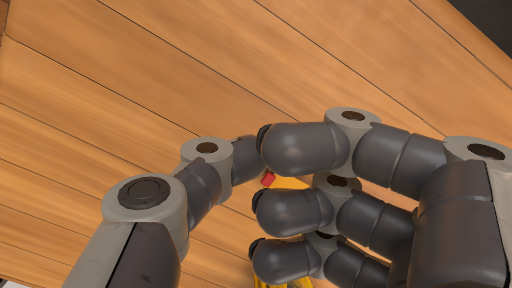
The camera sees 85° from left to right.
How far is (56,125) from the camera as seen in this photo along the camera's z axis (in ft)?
1.355

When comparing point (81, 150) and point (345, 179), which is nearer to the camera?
point (345, 179)

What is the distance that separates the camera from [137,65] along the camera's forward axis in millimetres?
372

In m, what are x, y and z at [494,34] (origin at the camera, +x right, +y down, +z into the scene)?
(0.691, -0.317, 0.811)

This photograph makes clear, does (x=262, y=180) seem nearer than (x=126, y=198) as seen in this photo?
No

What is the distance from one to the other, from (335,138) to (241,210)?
1.378ft

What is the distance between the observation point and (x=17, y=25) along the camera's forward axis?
0.347 m

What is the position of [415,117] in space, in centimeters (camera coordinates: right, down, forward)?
(23.5, -3.9, 41.3)

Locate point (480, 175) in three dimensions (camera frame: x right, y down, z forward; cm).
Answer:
(5.7, 0.8, 7.1)

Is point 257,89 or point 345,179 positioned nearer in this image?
point 345,179

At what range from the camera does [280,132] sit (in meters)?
0.096

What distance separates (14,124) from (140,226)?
0.459 m

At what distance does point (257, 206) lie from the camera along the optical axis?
115 millimetres

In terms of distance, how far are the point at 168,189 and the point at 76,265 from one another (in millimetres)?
34

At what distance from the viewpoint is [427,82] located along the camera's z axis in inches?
15.26

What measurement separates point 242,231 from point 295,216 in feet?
1.436

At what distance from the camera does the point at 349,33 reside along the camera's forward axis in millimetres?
355

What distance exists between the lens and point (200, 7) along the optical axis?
33.9cm

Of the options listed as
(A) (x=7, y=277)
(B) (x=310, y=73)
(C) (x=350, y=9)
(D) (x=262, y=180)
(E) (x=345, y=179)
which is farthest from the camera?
(A) (x=7, y=277)

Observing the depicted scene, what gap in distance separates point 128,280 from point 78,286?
1.1 cm

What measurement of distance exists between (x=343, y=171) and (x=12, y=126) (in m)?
0.499

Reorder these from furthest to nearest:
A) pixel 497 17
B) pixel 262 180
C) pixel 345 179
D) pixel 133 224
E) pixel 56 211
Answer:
pixel 497 17
pixel 56 211
pixel 262 180
pixel 345 179
pixel 133 224

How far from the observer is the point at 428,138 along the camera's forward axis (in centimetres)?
9.1
